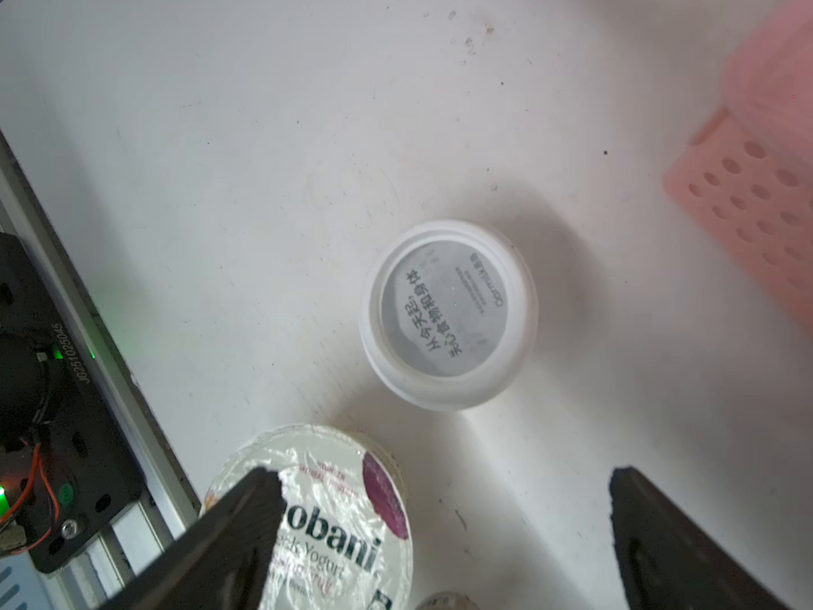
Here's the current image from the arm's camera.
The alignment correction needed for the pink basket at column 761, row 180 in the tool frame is 0.137 meters right and 0.048 meters up.
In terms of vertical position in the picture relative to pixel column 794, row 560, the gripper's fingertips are further up.
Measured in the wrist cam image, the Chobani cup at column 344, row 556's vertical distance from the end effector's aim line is 0.078 meters down.
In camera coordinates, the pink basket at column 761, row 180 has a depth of 0.161 meters.
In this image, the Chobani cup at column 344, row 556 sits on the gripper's left.
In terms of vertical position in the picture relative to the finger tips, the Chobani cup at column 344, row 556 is further down.
